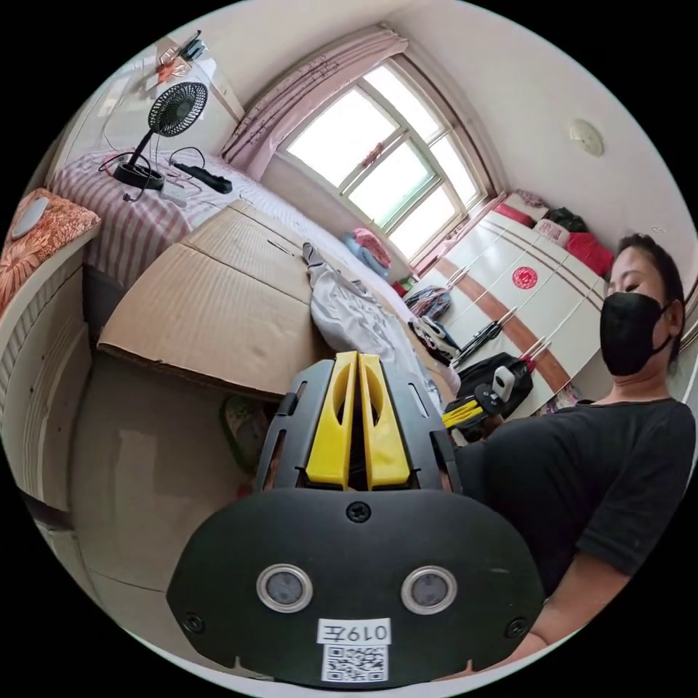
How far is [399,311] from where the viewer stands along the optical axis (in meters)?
1.501

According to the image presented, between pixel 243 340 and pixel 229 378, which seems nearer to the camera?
pixel 229 378

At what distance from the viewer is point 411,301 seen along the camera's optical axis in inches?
102.27

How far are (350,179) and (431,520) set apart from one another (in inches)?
112.48

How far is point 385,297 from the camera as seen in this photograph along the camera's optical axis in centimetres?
154.4

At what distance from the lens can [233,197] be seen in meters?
0.659

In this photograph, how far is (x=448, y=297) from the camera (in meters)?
2.315

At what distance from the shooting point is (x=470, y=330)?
2.082 metres

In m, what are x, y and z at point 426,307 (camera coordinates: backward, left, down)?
(-2.393, -0.931, -0.568)

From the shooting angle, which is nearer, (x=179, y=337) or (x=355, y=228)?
(x=179, y=337)

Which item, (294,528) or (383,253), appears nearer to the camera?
(294,528)

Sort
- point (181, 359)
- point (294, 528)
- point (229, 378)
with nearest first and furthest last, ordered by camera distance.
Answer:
point (294, 528) < point (181, 359) < point (229, 378)

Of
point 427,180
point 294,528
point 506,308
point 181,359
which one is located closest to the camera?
point 294,528

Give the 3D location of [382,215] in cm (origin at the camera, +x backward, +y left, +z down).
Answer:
(-244.9, -43.1, -191.8)

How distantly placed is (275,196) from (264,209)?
0.896 meters

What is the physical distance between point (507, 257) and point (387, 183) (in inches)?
70.04

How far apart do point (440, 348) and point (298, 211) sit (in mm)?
1821

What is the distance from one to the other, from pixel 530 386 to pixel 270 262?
211.8 cm

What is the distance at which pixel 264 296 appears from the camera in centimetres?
32.3

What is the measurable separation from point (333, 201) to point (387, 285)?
1.149 metres

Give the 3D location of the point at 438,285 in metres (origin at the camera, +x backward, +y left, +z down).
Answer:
(-2.538, -1.188, -0.928)

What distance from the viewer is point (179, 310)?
181 mm

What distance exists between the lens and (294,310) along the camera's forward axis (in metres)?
0.365
